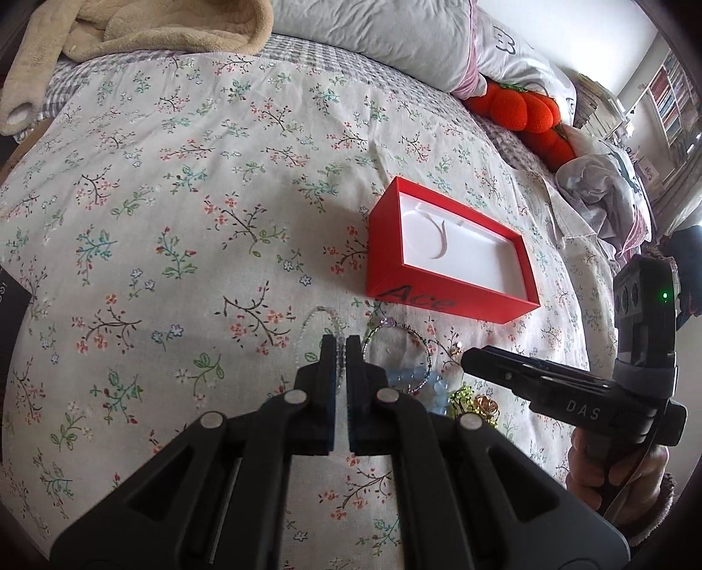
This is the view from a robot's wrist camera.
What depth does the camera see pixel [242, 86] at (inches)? Approximately 11.7 in.
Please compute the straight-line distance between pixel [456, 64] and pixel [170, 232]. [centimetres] That's roughly 69.9 cm.
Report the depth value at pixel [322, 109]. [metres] Depth: 0.328 m.
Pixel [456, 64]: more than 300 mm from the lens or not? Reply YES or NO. YES
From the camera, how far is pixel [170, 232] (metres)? Around 0.188 m.
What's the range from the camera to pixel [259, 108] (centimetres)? About 31.1 cm from the camera.
